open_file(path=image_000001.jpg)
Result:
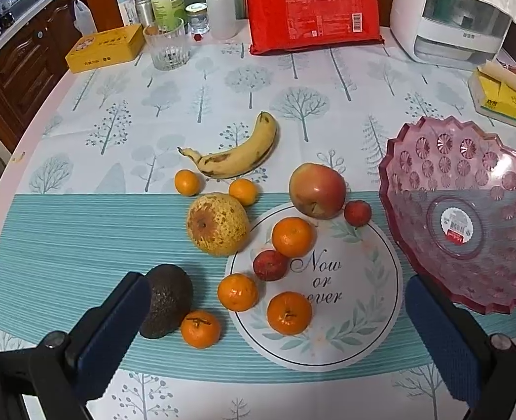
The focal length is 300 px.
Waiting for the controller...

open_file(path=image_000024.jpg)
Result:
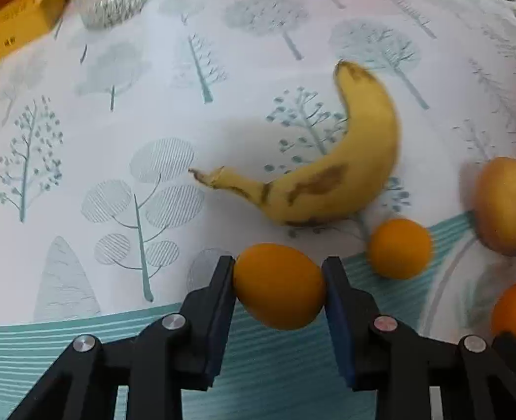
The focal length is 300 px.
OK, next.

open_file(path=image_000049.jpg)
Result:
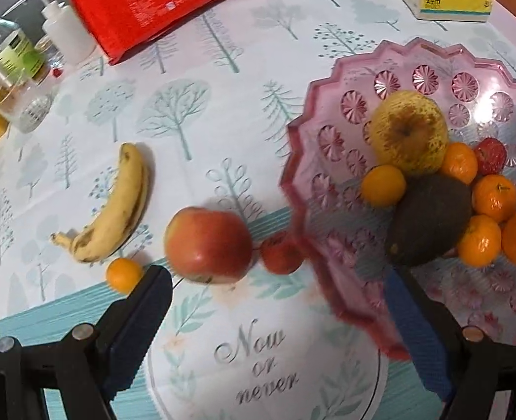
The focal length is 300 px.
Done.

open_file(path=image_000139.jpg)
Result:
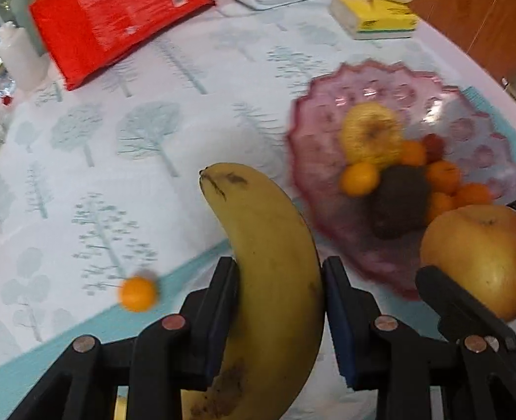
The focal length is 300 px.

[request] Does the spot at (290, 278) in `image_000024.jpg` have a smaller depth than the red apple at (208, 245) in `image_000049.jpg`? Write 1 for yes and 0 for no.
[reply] 1
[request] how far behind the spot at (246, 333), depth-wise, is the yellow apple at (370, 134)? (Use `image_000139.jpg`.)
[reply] 16.7 cm
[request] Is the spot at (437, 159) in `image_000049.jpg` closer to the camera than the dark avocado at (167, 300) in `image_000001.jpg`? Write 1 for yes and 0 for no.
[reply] 1
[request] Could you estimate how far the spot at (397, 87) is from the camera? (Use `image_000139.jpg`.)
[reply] 31.9 cm
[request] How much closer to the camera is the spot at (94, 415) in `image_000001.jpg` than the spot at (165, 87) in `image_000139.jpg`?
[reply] 12.1 cm
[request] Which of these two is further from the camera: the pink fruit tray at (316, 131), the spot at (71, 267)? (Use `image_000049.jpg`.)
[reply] the spot at (71, 267)
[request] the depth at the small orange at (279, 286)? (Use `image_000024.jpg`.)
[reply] 10.1 cm
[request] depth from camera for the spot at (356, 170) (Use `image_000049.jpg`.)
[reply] 24.0 cm
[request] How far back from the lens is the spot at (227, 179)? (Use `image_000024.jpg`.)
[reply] 16.2 cm
